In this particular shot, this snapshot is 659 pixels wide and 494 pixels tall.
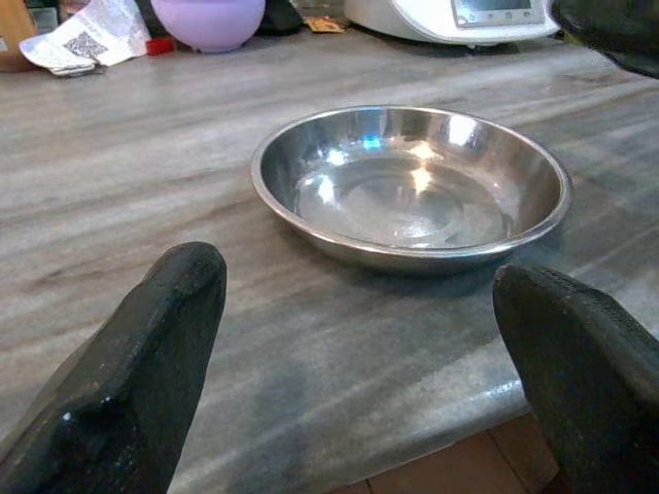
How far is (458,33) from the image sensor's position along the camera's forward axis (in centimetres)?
47.4

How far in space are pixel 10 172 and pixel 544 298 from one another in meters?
0.314

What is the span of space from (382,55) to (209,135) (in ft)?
0.916

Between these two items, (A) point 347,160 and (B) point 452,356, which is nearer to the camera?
(B) point 452,356

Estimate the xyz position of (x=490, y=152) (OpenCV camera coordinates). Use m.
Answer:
(0.094, -0.056, 0.250)

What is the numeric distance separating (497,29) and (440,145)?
0.315 m

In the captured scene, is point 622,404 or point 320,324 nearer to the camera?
point 622,404

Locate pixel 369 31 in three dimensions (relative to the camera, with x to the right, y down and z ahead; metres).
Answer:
(0.050, -0.306, 0.594)

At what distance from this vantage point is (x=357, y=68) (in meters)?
0.451

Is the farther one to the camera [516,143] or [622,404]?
[516,143]

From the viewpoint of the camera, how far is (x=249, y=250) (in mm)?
201

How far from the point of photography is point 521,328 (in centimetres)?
9.1

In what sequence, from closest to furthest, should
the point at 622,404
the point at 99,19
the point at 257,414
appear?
the point at 622,404 < the point at 257,414 < the point at 99,19

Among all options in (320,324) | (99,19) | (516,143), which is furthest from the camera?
(99,19)

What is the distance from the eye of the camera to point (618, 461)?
6.1 centimetres

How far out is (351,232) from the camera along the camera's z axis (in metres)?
0.214

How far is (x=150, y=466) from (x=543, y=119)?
1.188ft

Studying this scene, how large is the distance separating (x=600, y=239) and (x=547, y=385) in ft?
0.534

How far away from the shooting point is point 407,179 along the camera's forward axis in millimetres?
254

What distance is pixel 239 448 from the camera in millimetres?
125

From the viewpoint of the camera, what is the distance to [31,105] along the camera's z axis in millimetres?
367

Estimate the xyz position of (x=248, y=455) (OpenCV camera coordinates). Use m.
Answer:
(-0.025, 0.062, 0.123)

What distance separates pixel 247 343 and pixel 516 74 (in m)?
0.419
